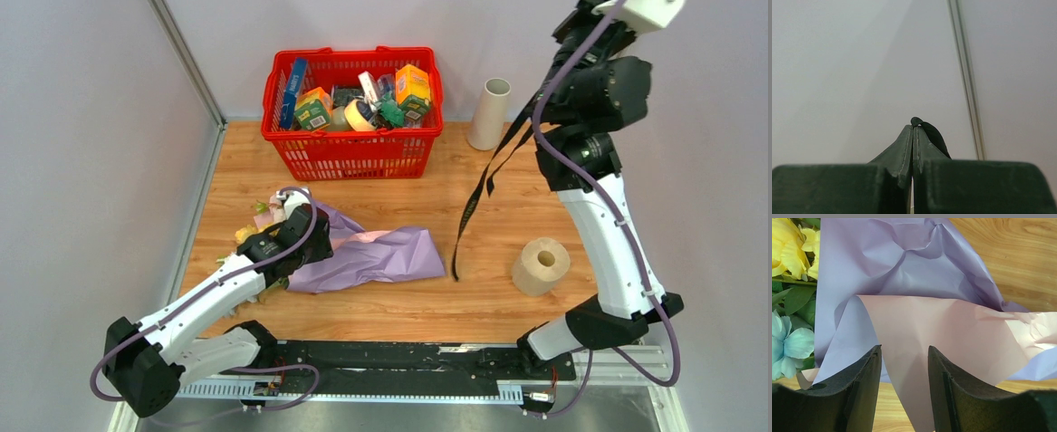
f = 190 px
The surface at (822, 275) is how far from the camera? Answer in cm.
approximately 14.9 centimeters
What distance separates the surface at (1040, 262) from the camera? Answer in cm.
approximately 29.9 centimeters
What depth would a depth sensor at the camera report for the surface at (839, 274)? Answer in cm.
approximately 15.6 centimeters
